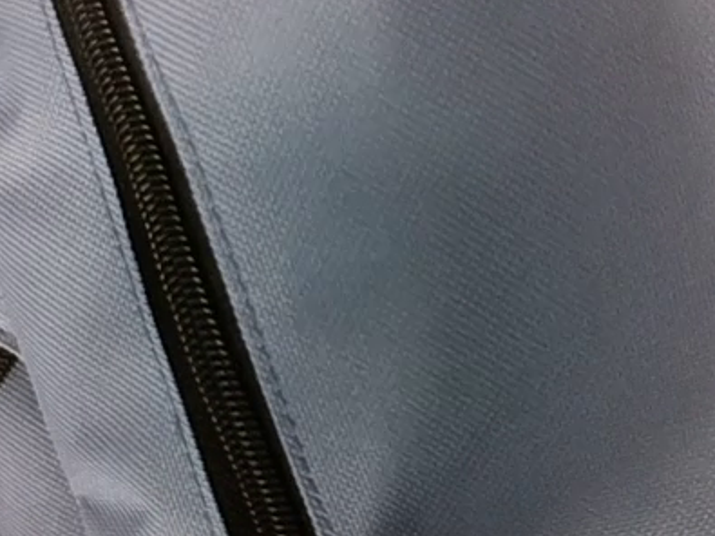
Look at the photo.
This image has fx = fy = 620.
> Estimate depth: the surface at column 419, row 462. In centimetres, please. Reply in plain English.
The camera sees the surface at column 419, row 462 at a depth of 9.5 cm.
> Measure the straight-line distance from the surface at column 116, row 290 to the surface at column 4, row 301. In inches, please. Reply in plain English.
The estimated distance from the surface at column 4, row 301 to the surface at column 116, row 290 is 1.1 in.
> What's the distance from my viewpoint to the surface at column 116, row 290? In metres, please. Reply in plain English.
Along the camera's viewing axis, the surface at column 116, row 290 is 0.102 m out.
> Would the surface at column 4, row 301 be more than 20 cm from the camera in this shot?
no
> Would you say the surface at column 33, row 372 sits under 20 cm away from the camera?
yes
